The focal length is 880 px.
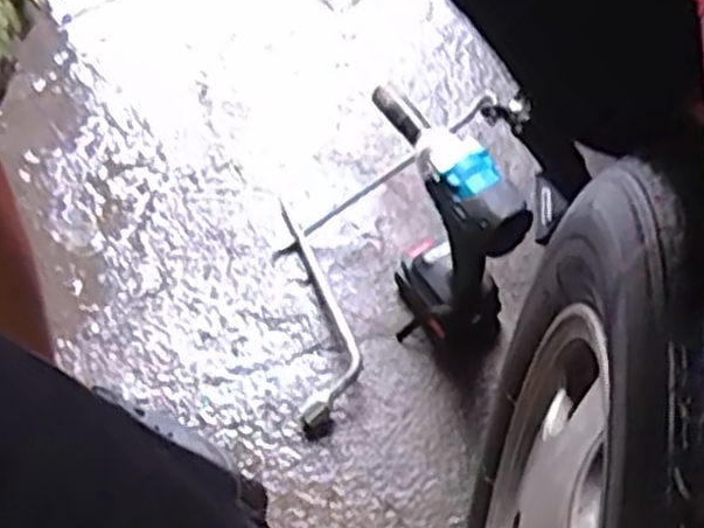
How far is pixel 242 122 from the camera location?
117.5 centimetres

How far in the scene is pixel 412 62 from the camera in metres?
1.237

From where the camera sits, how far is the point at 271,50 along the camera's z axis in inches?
49.70

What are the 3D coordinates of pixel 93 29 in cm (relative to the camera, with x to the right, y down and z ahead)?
(-34.8, -30.8, 127.8)

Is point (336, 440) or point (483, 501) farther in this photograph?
point (336, 440)

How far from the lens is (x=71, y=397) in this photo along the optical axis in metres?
0.300

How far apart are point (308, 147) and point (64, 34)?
0.383 meters

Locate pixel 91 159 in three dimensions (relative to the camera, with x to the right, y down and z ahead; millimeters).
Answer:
(-318, -122, 1129)

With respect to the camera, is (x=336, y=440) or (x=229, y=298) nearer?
(x=336, y=440)

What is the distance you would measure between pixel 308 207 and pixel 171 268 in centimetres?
17.8

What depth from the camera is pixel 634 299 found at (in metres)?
0.370

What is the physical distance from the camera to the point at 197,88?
3.999 ft

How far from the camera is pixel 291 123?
3.844ft

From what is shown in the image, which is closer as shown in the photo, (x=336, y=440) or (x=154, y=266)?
(x=336, y=440)

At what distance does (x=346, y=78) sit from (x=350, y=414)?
50.0 centimetres

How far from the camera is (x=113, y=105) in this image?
1.190 meters

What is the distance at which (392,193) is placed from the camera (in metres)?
1.093

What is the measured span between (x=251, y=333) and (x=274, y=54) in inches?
17.69

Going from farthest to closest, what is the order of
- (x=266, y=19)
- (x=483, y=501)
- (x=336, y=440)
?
(x=266, y=19)
(x=336, y=440)
(x=483, y=501)

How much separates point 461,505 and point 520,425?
217 mm

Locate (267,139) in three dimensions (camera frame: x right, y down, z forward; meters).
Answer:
(-0.104, -0.151, 1.154)

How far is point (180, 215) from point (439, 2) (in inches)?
18.72

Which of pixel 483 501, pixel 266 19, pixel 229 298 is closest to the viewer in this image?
pixel 483 501
